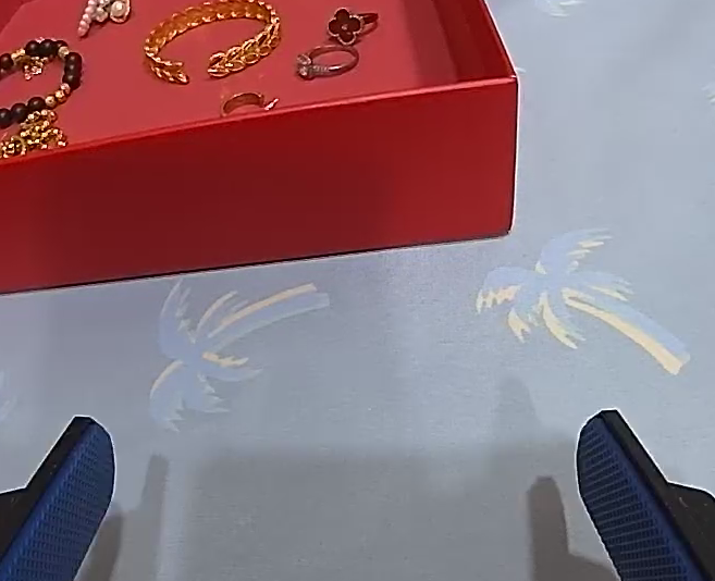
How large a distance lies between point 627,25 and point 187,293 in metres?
0.191

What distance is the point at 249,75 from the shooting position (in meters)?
0.247

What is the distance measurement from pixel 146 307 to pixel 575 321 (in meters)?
0.113

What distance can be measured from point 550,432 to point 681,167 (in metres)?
0.099

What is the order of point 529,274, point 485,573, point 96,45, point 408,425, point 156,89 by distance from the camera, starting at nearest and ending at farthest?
point 485,573 → point 408,425 → point 529,274 → point 156,89 → point 96,45

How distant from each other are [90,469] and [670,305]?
136 mm

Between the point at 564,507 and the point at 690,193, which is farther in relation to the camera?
the point at 690,193

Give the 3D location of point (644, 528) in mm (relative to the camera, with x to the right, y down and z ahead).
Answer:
(41, 34, 85)

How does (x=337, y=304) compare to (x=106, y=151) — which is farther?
(x=337, y=304)

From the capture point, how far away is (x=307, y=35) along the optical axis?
261 mm

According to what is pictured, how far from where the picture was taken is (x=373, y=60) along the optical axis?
0.241 meters

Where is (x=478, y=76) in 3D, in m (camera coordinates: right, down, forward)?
(0.035, -0.061, 0.186)

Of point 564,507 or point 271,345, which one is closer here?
point 564,507

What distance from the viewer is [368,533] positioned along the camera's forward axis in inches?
5.19

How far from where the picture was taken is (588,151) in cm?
19.6

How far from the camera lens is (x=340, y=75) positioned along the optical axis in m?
0.239

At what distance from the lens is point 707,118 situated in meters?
0.196

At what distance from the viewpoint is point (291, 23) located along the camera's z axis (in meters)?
0.270

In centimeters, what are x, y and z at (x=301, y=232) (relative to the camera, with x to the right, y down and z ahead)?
(-1.4, -1.5, 17.4)

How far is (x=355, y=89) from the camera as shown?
0.756 feet

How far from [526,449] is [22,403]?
0.127 meters

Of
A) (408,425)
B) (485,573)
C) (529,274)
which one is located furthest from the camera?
(529,274)

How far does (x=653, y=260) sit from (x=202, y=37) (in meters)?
0.207
